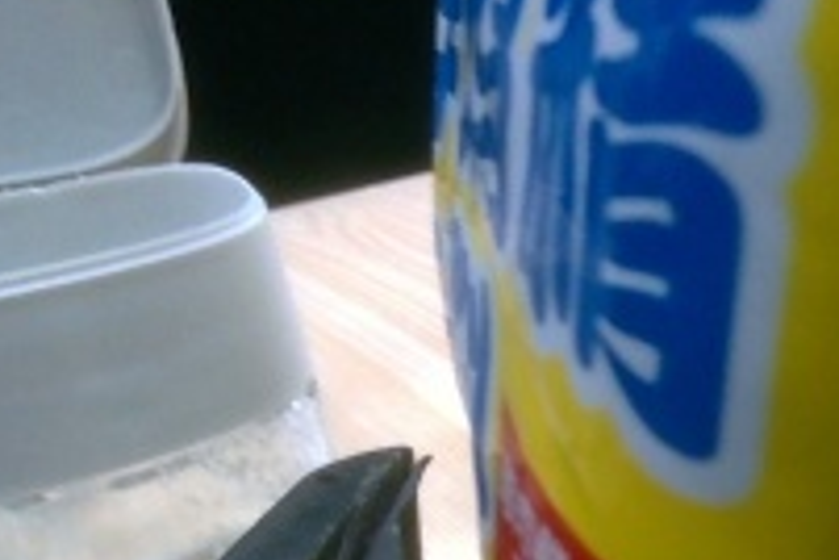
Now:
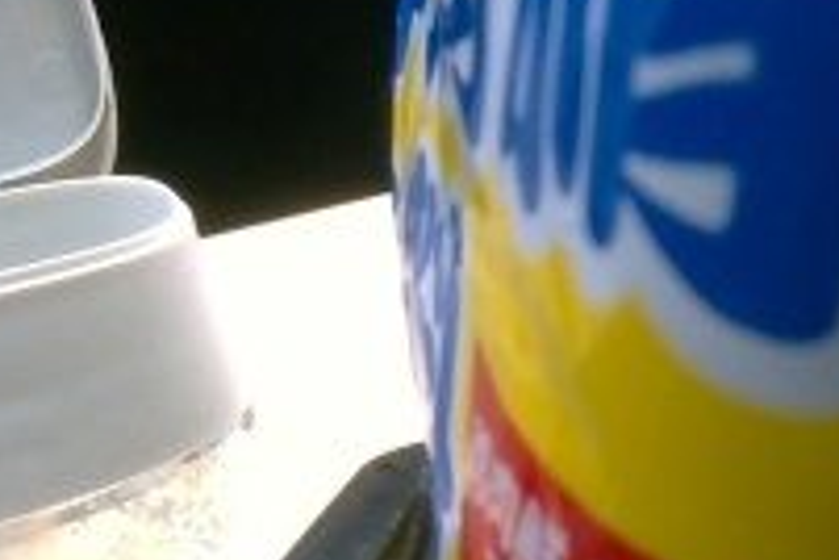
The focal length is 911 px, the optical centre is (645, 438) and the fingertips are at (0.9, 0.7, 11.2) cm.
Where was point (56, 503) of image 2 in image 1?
[146, 460]
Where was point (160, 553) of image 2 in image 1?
[237, 506]
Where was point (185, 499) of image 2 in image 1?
[258, 458]
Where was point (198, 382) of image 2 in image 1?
[267, 354]
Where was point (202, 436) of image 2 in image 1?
[272, 403]
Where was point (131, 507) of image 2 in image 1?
[212, 465]
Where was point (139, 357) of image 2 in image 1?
[219, 332]
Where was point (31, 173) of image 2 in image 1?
[111, 161]
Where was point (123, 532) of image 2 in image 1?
[205, 487]
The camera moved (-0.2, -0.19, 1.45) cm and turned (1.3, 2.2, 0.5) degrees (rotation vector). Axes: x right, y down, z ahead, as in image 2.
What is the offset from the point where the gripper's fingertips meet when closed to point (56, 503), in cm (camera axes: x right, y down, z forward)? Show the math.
Same point in image 1: (146, 460)
Lens distortion: small
Without the rotation = (146, 460) rotated by (-1.3, -2.2, -0.5) degrees = (99, 486)
Parallax in x = 99 - 56 = 43 px
Pixels from centre = 99 - 645 = -546 px
Depth = (focal length × move right - pixels from centre × move ahead) / parallax = (911 × (-0.2) - (-546) × 1.45) / 43 = (-182.2 - (-791.7)) / 43 = 609.5 / 43 = 14.2 cm
Right of the camera = (x - centre x) × depth / focal length = (56 - 645) × 14.2 / 911 = -9.2 cm
Down from the camera = (y - centre y) × depth / focal length = (503 - 438) × 14.2 / 911 = 1.0 cm
From the fingertips = (right, down, depth) - fingertips = (-9.2, 1.0, 14.2) - (0.9, 0.7, 11.2) = (-10.1, 0.3, 3.0) cm
Is that point where the fingertips would close? no
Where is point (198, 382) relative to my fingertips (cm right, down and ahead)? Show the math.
Same point in image 1: (267, 354)
Lens distortion: small
Without the rotation = (267, 354) rotated by (-1.3, -2.2, -0.5) degrees = (225, 377)
Parallax in x = 225 - 198 = 27 px
Pixels from centre = 225 - 645 = -420 px
Depth = (focal length × move right - pixels from centre × move ahead) / parallax = (911 × (-0.2) - (-420) × 1.45) / 27 = (-182.2 - (-609)) / 27 = 426.8 / 27 = 15.8 cm
Right of the camera = (x - centre x) × depth / focal length = (198 - 645) × 15.8 / 911 = -7.8 cm
Down from the camera = (y - centre y) × depth / focal length = (382 - 438) × 15.8 / 911 = -1.0 cm
From the fingertips = (right, down, depth) - fingertips = (-7.8, -1.0, 15.8) - (0.9, 0.7, 11.2) = (-8.7, -1.7, 4.6) cm
Is that point where the fingertips would close? no
